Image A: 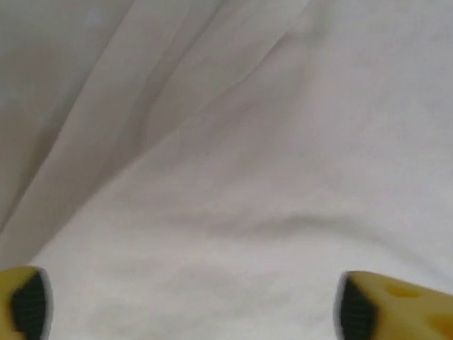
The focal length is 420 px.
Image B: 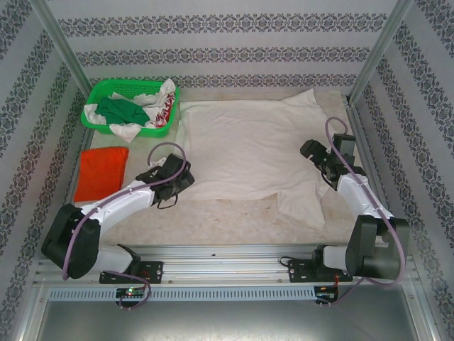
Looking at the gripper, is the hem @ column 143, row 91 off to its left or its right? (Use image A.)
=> left
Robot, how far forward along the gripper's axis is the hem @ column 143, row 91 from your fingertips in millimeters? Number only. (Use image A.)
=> 76
